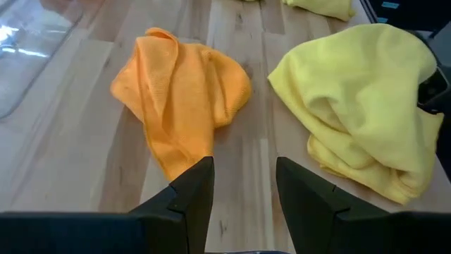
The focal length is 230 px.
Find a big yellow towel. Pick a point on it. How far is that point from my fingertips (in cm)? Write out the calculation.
Where the fingertips would meet: at (248, 169), depth ~ 11.0 cm
Big yellow towel: at (359, 106), depth ~ 23.5 cm
Forward = object depth - fingertip depth = 23.5 - 11.0 = 12.5 cm
Right of the fingertips ~ 12.7 cm
Down from the fingertips ~ -4.3 cm
Distance = sqrt(forward**2 + right**2 + down**2) = sqrt(12.5**2 + 12.7**2 + (-4.3)**2) = 18.3 cm
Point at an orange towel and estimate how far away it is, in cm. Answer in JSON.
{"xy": [179, 95], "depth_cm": 26.0}
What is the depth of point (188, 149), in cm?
23.5
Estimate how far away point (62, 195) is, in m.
0.21
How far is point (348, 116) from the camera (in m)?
0.23
